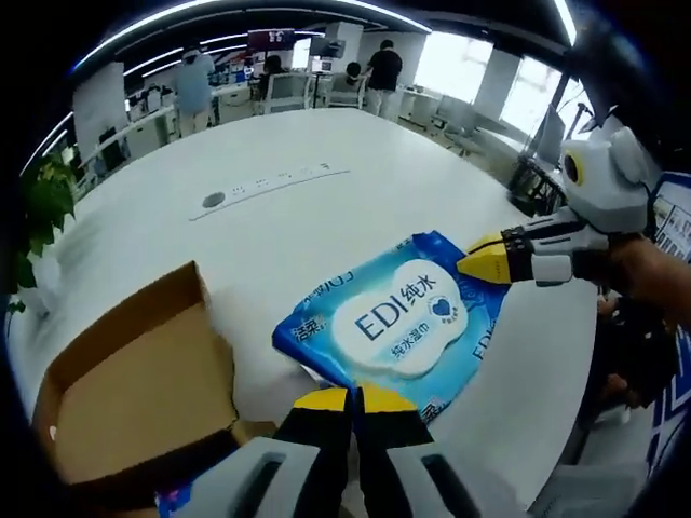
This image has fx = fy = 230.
distance from camera to the white table at (270, 140)?
460 millimetres
Need depth of the socket strip at (270, 181) from the camera.
338 millimetres
I want to know how far the point at (270, 292) is from the camera.
217 millimetres
Would you say the point at (371, 131) is behind the point at (417, 109), depth-wise, from the camera's view? Yes or no?
No
